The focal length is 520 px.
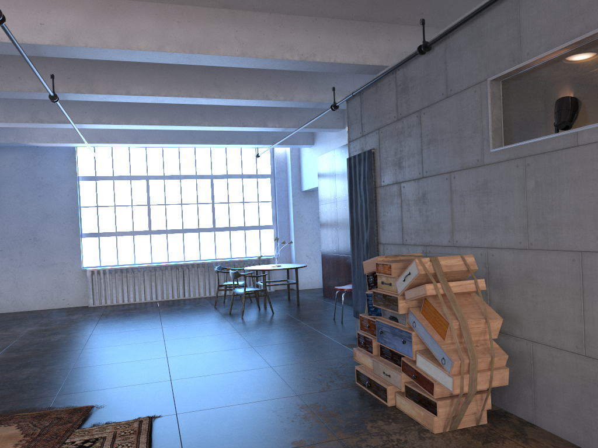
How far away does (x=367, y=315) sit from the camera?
520 cm

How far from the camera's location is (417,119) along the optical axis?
535 cm

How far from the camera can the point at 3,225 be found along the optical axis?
11359mm

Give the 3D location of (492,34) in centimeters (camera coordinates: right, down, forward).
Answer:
(138, -162, 416)

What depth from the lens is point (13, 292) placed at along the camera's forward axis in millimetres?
11427

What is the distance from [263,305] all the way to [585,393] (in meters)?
7.87

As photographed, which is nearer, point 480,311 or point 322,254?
point 480,311

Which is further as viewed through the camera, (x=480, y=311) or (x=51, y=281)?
(x=51, y=281)

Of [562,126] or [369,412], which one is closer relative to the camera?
[562,126]

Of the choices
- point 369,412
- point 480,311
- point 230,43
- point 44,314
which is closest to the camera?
point 480,311

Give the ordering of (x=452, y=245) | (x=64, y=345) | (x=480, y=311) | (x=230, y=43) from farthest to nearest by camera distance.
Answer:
(x=64, y=345)
(x=230, y=43)
(x=452, y=245)
(x=480, y=311)

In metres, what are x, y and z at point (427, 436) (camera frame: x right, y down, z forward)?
(0.78, 1.48, 3.80)

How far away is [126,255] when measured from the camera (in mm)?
12276

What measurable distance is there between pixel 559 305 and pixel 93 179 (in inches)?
436

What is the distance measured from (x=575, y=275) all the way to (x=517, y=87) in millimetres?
1565

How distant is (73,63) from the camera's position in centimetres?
676

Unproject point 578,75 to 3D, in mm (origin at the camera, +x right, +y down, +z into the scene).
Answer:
(1742, -1083, 3502)

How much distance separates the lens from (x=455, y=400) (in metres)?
3.85

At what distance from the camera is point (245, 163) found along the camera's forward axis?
13.2 m

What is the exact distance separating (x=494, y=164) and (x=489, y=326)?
52.5 inches

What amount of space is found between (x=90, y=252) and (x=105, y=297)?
3.72ft

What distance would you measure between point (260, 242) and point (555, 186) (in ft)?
33.5

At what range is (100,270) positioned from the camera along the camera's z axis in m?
11.8
